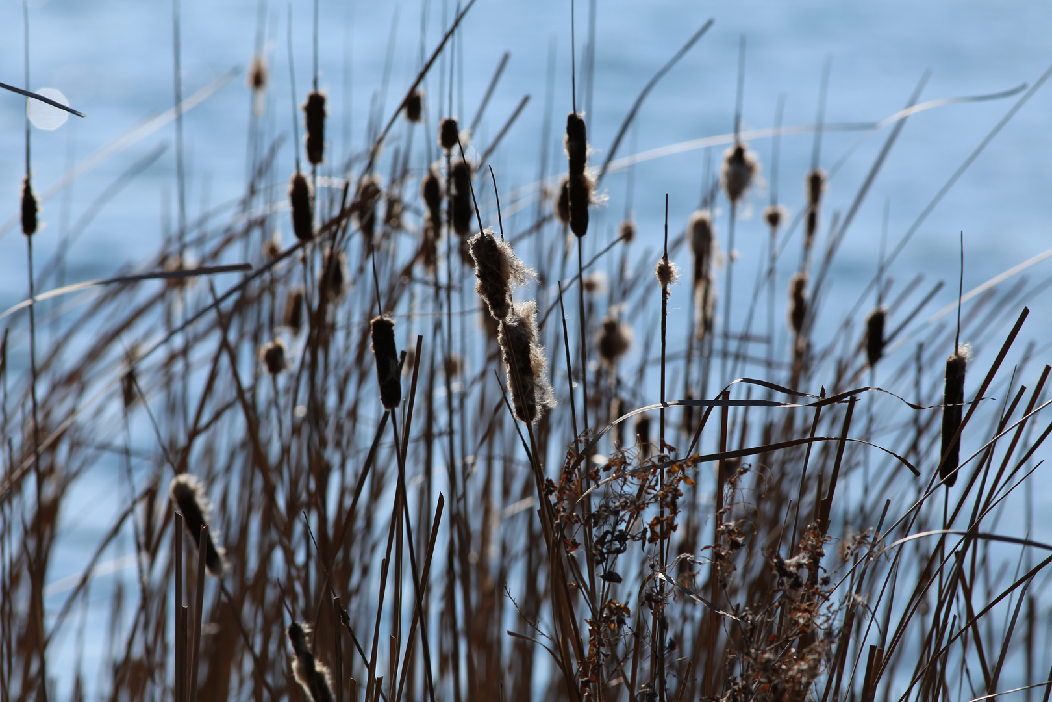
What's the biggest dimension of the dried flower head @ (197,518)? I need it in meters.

0.12

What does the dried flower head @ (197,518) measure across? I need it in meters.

0.03

